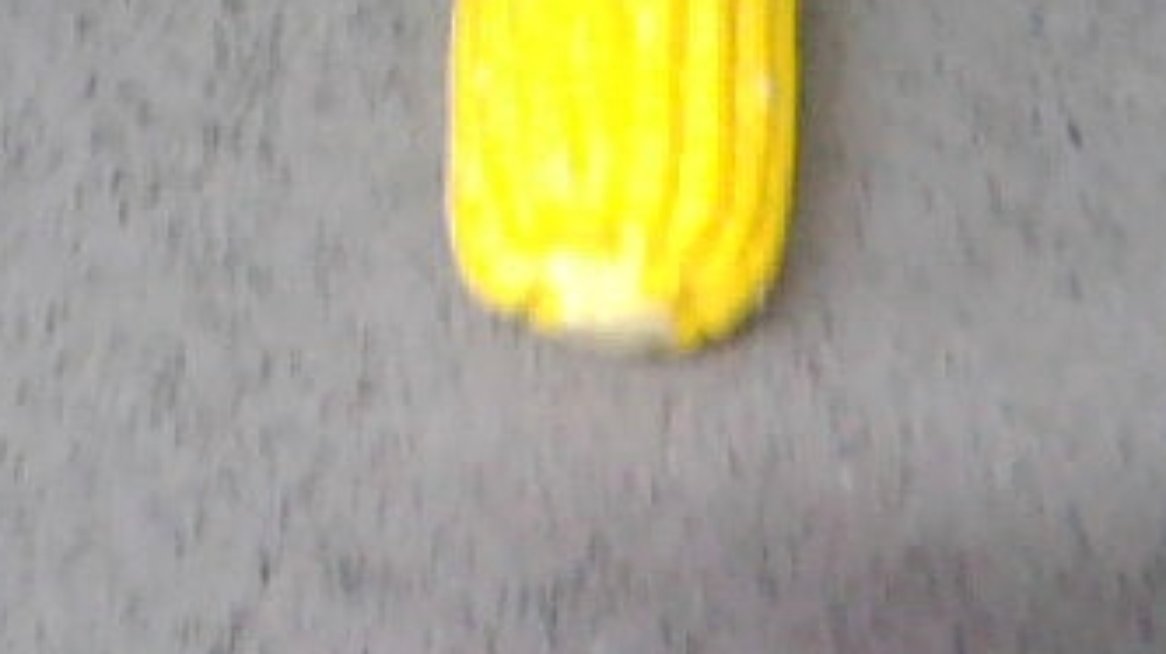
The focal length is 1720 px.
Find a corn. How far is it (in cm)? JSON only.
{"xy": [621, 82], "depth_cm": 23.9}
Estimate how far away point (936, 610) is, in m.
0.26
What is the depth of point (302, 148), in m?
0.28
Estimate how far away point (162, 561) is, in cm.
26.1
